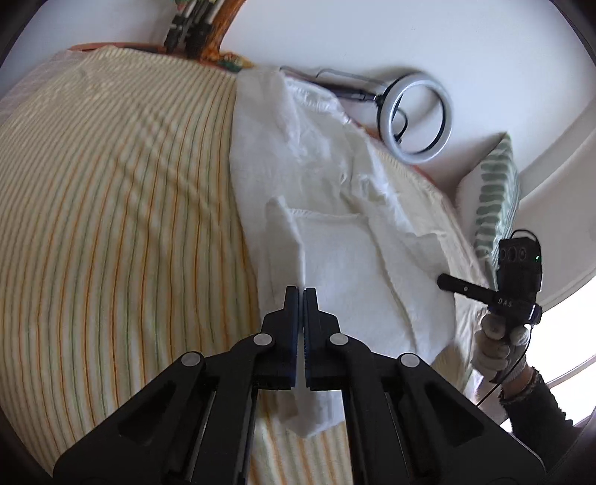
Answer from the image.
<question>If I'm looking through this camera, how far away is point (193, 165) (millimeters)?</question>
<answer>About 165 mm.</answer>
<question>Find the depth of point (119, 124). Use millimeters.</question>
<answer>Roughly 140 mm.</answer>
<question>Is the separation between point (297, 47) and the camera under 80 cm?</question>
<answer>yes</answer>
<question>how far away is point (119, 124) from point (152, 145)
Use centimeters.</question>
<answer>It comes to 4.7 cm.</answer>
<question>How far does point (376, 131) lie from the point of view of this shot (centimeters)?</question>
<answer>The camera is 54.0 cm from point (376, 131).</answer>
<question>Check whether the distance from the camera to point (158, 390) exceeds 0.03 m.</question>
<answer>yes</answer>
